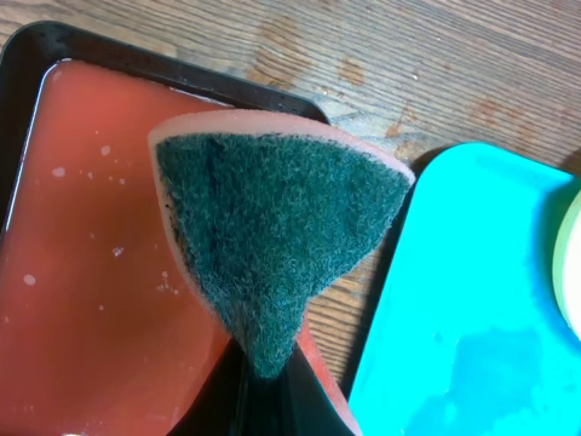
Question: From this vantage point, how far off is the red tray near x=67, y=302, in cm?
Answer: 24.1

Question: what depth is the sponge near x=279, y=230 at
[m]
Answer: 0.085

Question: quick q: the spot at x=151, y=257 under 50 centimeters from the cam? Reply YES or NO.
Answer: YES

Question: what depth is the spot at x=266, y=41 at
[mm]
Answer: 267

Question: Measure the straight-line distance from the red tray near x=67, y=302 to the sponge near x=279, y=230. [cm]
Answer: 21.6

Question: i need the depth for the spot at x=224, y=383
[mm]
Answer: 69

